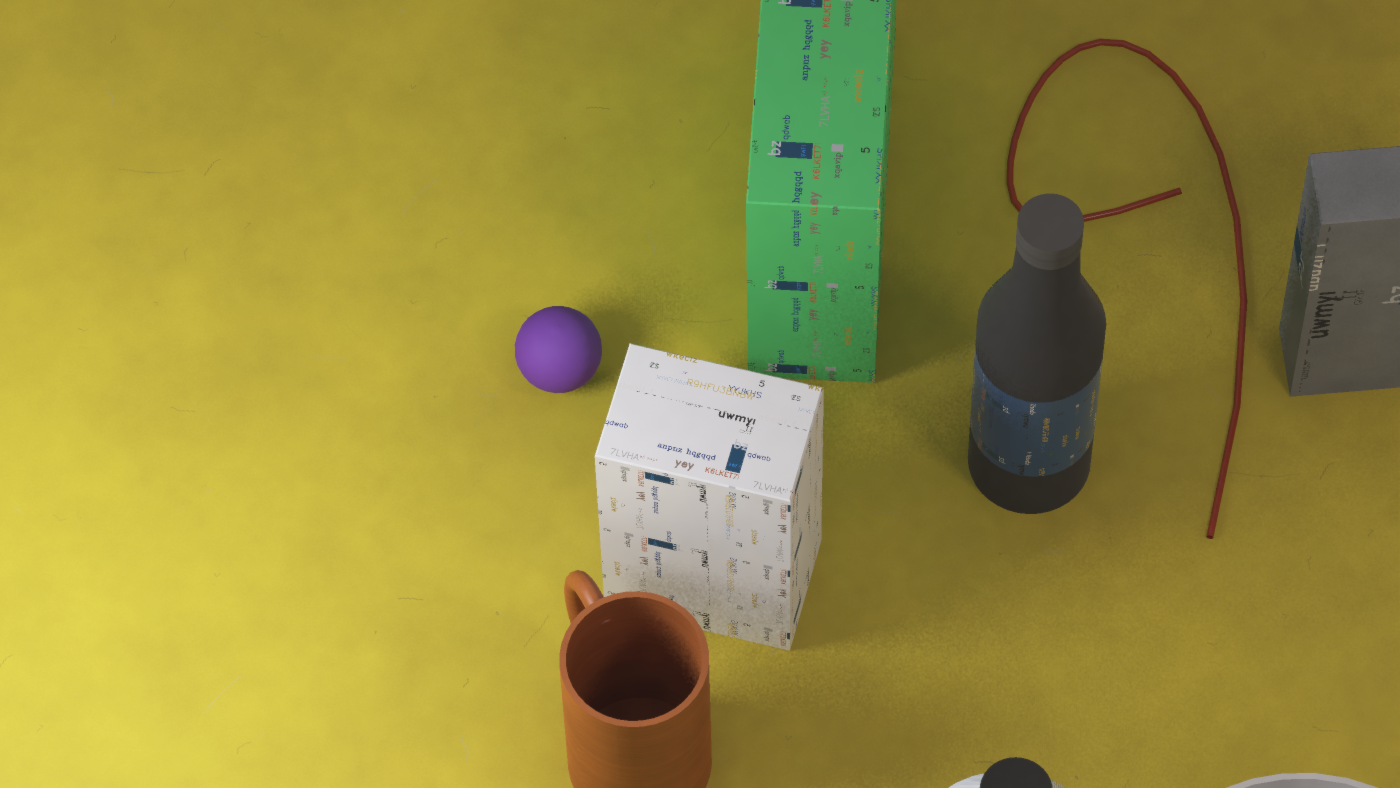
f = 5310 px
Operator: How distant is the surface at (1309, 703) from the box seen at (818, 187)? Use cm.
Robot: Somewhere around 34 cm.
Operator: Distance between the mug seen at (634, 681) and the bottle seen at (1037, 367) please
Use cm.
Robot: Straight line: 25 cm.
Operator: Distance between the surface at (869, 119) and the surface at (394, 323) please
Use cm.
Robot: 29 cm
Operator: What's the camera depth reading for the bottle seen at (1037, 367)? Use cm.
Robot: It's roughly 245 cm from the lens.
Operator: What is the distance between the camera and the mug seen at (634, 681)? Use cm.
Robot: Maybe 251 cm.
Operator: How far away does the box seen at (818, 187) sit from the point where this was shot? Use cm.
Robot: 246 cm from the camera.
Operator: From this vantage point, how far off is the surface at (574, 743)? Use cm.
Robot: 245 cm from the camera.
